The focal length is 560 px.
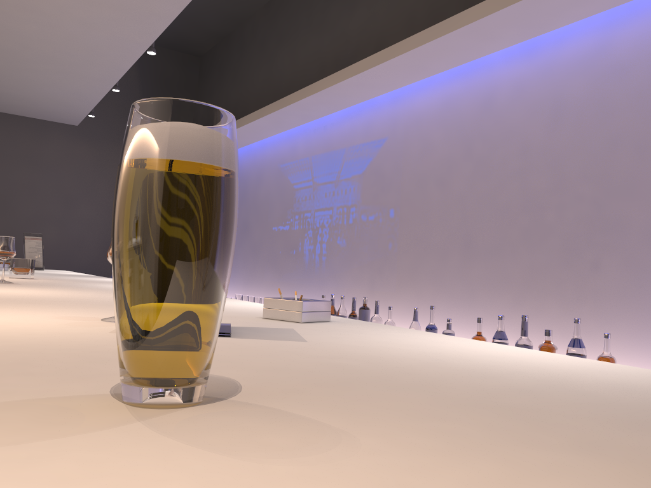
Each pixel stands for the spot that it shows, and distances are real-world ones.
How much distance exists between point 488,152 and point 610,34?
829 millimetres

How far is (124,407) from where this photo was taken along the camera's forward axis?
451mm

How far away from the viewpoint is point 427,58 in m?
3.14

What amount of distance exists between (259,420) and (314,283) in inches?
165

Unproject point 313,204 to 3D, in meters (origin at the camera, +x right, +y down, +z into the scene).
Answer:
(-0.10, -0.33, 4.74)

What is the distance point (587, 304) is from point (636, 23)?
128 cm

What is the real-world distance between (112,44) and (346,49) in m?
1.81

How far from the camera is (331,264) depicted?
14.5ft

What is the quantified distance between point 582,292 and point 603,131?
2.47ft

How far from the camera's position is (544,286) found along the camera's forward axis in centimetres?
281

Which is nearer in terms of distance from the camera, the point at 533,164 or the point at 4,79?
the point at 533,164

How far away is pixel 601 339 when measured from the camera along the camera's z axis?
2538mm

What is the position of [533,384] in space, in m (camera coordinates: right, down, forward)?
(0.25, 0.17, 0.67)

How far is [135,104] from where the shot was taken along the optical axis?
468mm

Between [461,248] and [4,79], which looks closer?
[461,248]

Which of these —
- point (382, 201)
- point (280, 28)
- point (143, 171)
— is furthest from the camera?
point (280, 28)

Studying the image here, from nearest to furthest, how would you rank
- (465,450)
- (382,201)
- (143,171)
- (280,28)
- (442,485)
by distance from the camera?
1. (442,485)
2. (465,450)
3. (143,171)
4. (382,201)
5. (280,28)

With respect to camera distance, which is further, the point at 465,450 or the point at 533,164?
the point at 533,164

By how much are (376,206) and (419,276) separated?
27.2 inches

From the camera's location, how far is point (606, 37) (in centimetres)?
264

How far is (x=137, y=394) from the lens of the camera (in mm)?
452

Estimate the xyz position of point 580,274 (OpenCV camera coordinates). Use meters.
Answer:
(1.20, 0.14, 2.65)

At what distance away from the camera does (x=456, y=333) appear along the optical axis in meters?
3.27
